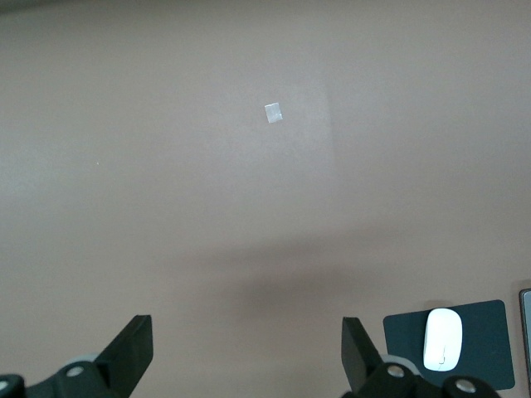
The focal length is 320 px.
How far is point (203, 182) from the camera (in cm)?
55.9
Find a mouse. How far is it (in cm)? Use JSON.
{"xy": [443, 339], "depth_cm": 53.3}
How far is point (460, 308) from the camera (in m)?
0.55
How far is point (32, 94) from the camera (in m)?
0.56
